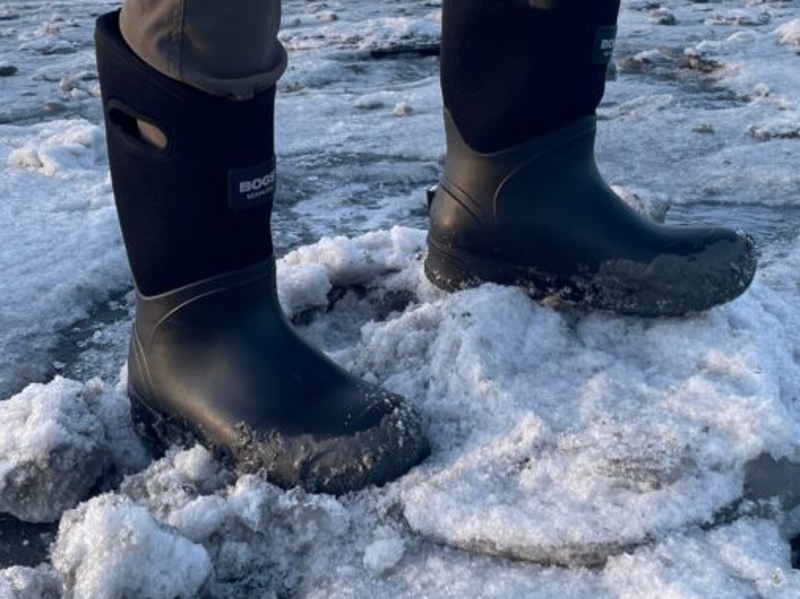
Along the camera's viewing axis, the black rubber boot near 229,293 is 1.4 m out.
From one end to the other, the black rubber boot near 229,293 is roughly 0.5 m.
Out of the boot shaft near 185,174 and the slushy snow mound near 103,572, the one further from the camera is the boot shaft.
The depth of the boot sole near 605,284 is 1.5 m.
